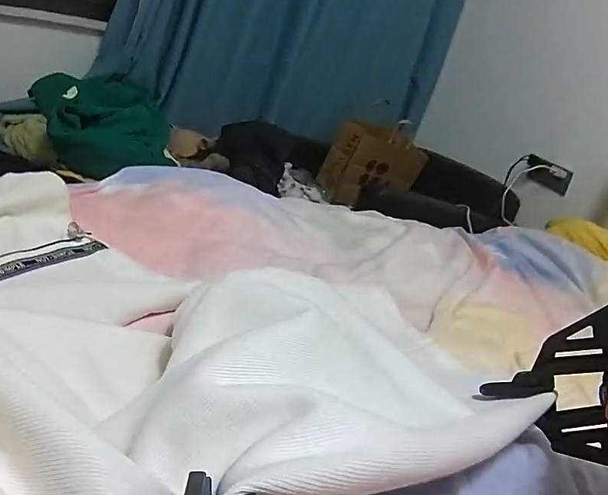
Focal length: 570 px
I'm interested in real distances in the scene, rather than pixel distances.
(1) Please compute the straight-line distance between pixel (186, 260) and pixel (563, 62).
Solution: Approx. 1.90 metres.
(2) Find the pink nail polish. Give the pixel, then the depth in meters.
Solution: I can't spot any pink nail polish.
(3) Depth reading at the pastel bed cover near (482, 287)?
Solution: Approx. 0.86 metres.
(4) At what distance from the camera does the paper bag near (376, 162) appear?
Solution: Approx. 2.09 metres.
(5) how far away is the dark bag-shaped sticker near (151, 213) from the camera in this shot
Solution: I don't see the dark bag-shaped sticker anywhere in the frame.
